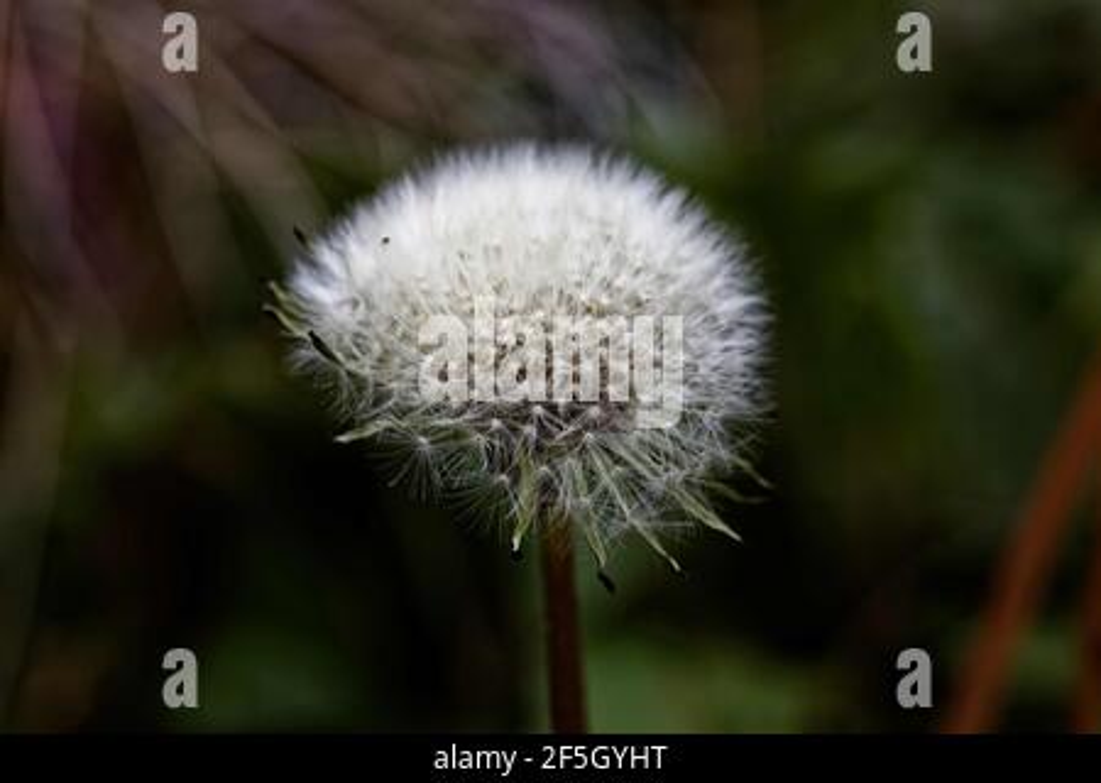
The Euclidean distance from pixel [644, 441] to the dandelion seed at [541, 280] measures 19 mm.
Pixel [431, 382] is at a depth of 202 mm.
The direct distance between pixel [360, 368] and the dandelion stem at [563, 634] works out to 32 mm.
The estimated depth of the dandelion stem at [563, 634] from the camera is 213 mm.
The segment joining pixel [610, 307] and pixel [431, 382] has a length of 17 mm.
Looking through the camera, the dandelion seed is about 201 mm away.
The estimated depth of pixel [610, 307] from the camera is 202 mm.
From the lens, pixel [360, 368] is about 206 mm away.
